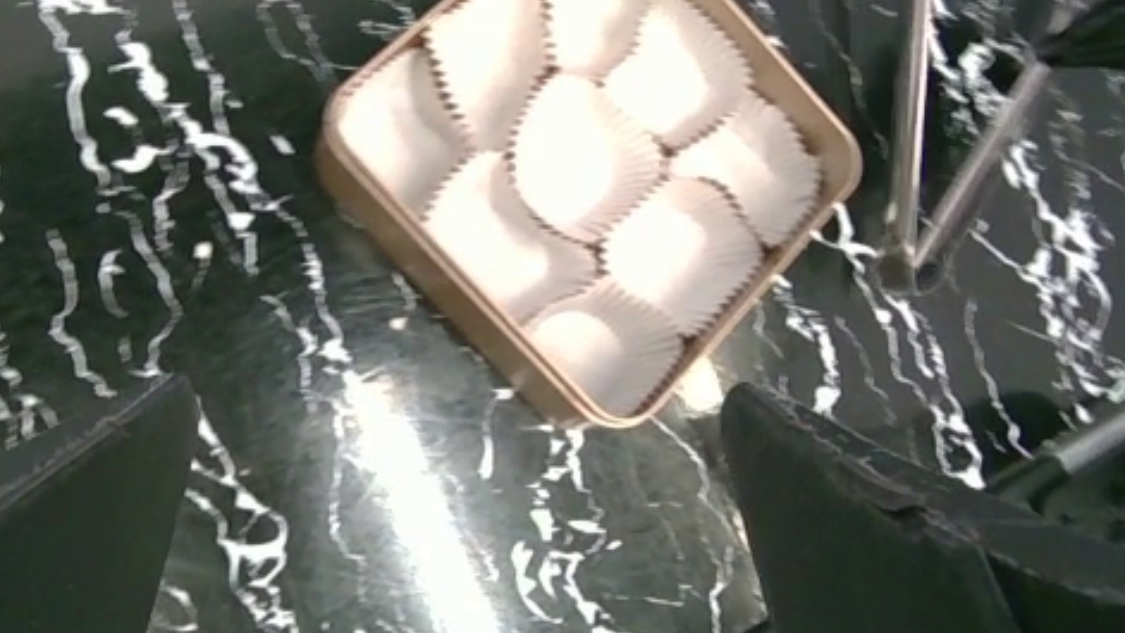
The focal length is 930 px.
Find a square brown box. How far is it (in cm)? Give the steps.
Location: (359, 194)
Endpoints: (442, 1), (741, 317)
Size in the image = sqrt((741 - 442)**2 + (317 - 1)**2) = 435 px
Real size ~ 19.1 cm
Depth = focal length * real size / size in the image = 930 * 19.1 / 435 = 40.8 cm
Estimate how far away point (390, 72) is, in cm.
40.2
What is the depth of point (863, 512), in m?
0.099
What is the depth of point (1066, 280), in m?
0.520
